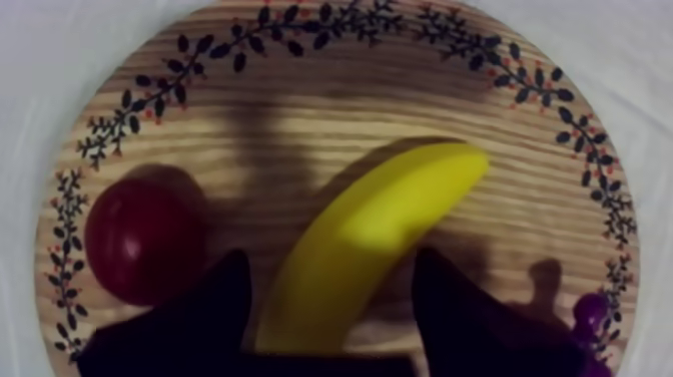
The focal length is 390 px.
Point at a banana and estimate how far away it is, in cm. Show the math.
Location: (371, 226)
Edge pixels: (323, 211), (391, 267)
Apparent span = sqrt((391 - 323)**2 + (267 - 211)**2) = 88 px
Real span ~ 2.9 cm
Distance = focal length * real span / apparent span = 390 * 2.9 / 88 = 12.9 cm
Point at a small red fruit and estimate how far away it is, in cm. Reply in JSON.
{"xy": [140, 241], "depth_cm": 11.4}
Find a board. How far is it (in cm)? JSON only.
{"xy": [299, 109], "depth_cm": 14.9}
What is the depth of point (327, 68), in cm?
14.6
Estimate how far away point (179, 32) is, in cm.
13.8
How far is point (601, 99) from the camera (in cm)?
16.2
